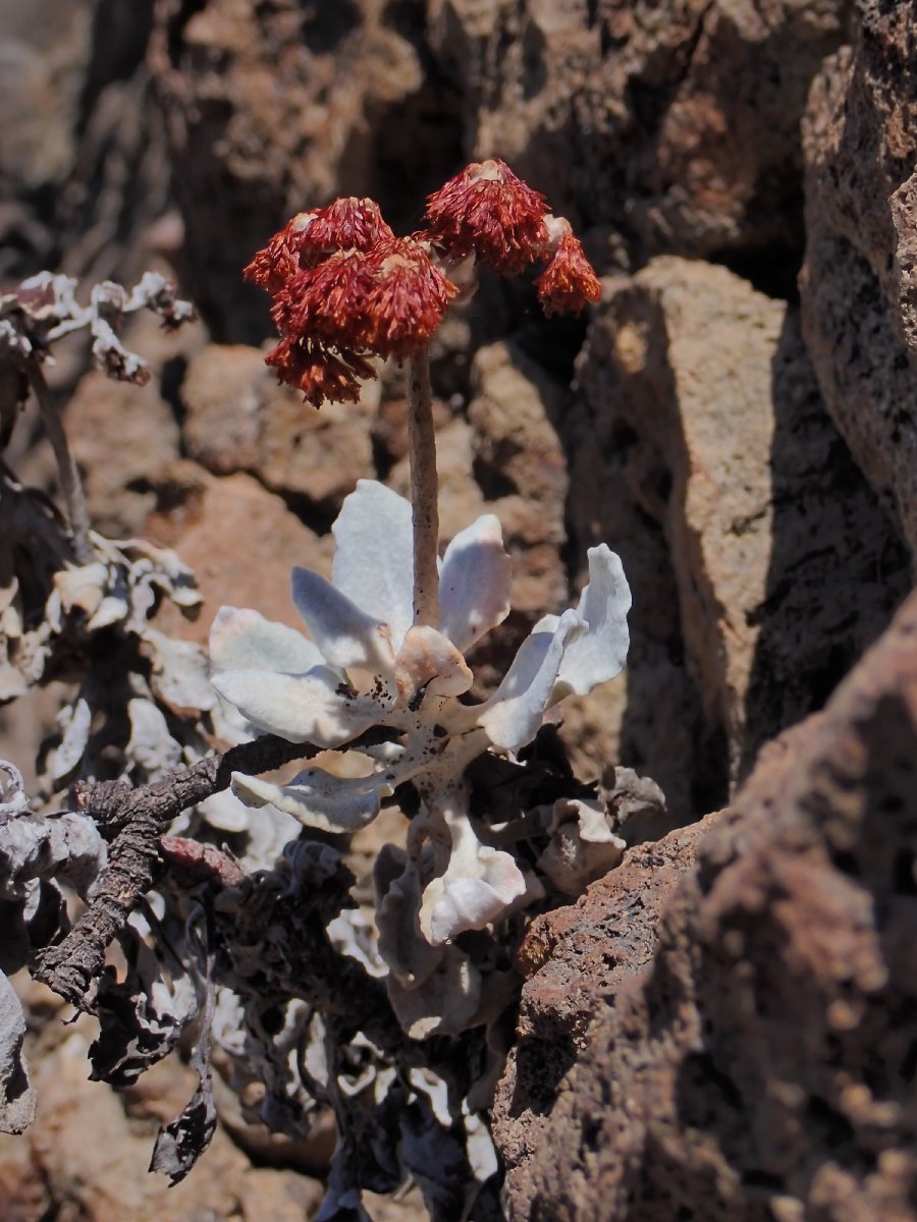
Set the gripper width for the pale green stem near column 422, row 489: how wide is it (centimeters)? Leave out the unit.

0.4

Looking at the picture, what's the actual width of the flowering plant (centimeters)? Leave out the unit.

7.2

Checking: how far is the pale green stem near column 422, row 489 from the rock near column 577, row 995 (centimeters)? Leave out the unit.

8.9

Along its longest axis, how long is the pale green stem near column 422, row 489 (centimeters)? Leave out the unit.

4.7

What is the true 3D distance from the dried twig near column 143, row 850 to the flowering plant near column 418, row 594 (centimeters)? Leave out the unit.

6.7

